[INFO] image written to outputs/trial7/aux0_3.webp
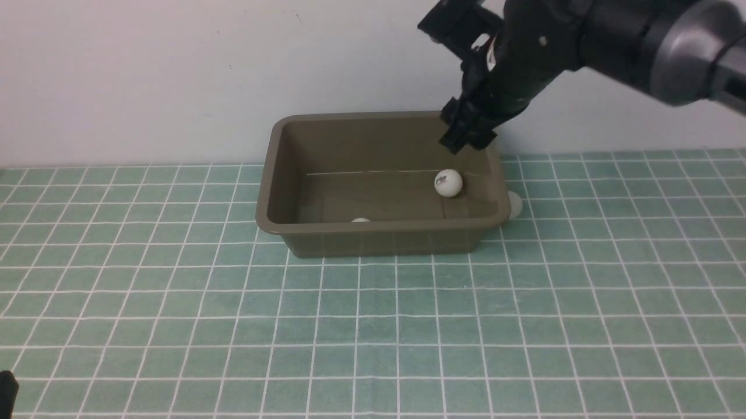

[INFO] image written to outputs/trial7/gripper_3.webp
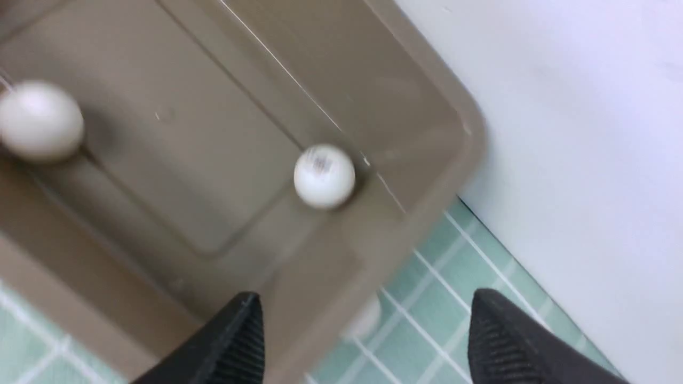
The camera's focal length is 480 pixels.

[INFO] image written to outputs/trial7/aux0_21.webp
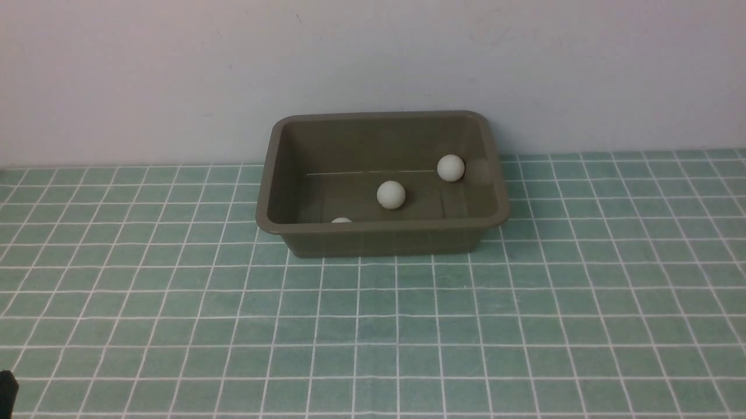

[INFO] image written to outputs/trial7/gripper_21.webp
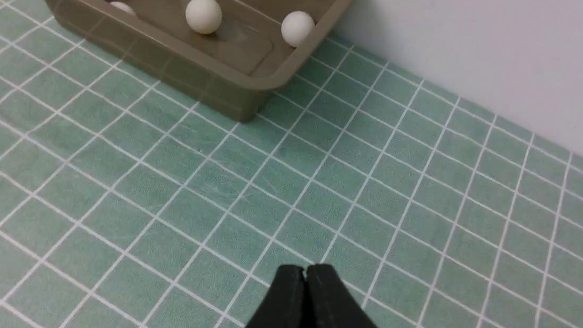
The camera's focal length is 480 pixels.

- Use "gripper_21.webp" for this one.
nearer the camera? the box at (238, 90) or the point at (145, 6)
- Pretty sure it's the box at (238, 90).
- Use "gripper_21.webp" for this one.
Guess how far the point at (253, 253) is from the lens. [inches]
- Maybe 16.7 in.
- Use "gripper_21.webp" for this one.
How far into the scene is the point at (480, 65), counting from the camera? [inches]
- Close to 22.0 in.
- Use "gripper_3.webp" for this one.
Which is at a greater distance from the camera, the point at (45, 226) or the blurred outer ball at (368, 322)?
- The blurred outer ball at (368, 322) is deeper.
